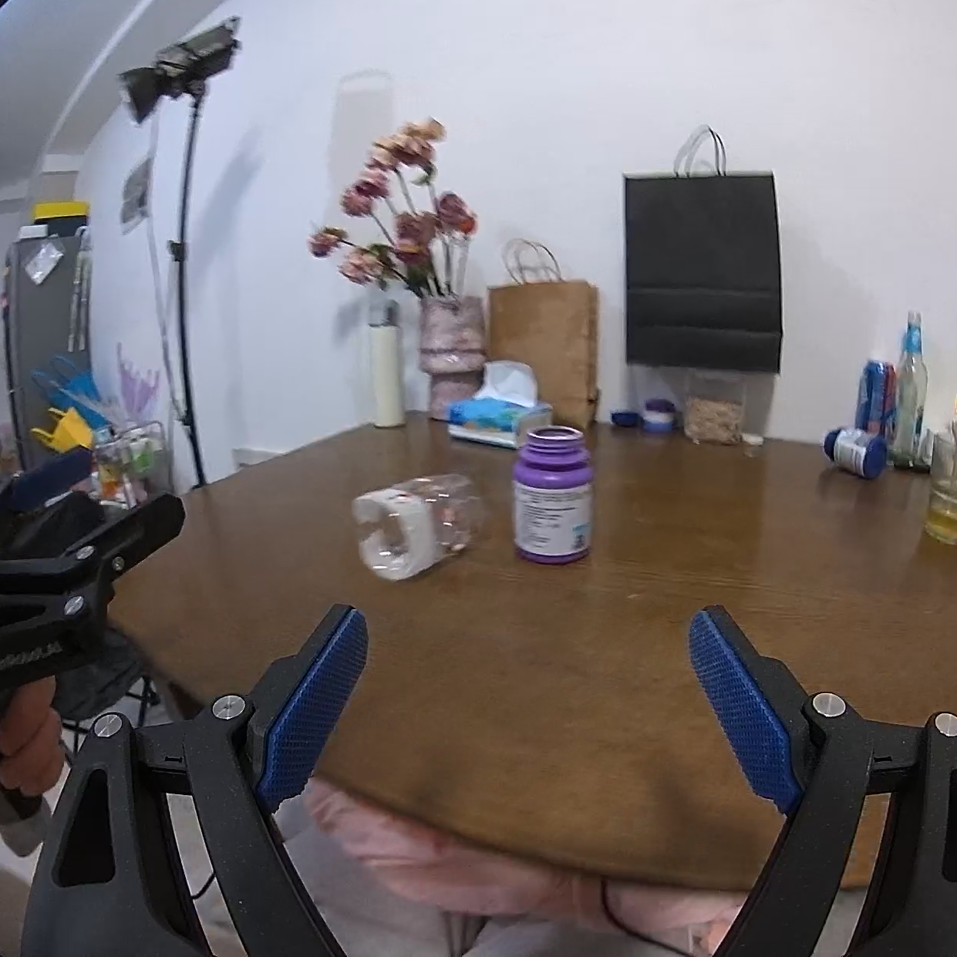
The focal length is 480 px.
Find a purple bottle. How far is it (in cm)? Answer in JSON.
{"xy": [550, 467], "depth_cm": 34.7}
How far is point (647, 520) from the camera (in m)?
0.45
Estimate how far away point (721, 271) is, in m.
0.62
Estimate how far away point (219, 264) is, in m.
1.15
